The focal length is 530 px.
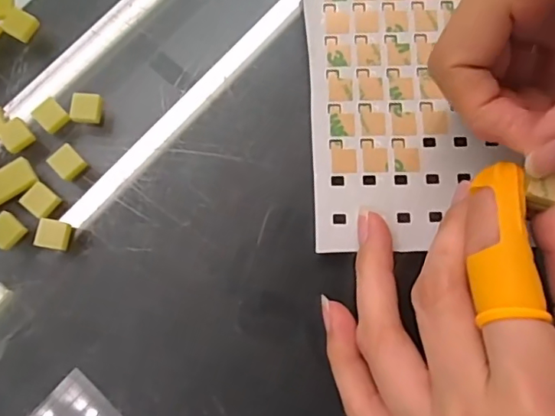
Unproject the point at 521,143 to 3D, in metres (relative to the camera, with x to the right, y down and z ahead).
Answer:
(0.075, -0.020, 0.163)

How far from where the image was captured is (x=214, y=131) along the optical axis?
2.791ft

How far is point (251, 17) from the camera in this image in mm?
1012

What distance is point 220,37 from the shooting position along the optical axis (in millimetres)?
1010

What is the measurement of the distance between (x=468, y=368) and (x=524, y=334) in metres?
0.019

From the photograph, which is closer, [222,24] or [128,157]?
[128,157]

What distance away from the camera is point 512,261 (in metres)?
0.151

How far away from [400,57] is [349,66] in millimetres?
21

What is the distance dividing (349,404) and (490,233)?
0.071m

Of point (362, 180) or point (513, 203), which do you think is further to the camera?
point (362, 180)

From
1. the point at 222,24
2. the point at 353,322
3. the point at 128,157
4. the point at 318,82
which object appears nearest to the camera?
the point at 353,322

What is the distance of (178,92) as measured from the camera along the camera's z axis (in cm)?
102.2

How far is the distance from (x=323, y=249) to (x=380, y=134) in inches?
1.97

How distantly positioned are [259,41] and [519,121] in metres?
0.717

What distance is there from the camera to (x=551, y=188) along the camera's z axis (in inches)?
6.46

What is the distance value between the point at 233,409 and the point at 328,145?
0.902 ft

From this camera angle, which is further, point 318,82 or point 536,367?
point 318,82

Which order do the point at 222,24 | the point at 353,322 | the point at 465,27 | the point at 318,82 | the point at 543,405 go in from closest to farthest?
1. the point at 543,405
2. the point at 465,27
3. the point at 353,322
4. the point at 318,82
5. the point at 222,24

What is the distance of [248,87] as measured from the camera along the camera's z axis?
85.2 centimetres

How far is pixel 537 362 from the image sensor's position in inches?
5.43

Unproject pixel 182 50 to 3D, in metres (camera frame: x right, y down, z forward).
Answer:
(-0.182, -0.303, 0.996)

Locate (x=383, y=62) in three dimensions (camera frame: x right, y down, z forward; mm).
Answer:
(43, -59, 210)

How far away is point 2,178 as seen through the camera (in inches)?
7.69
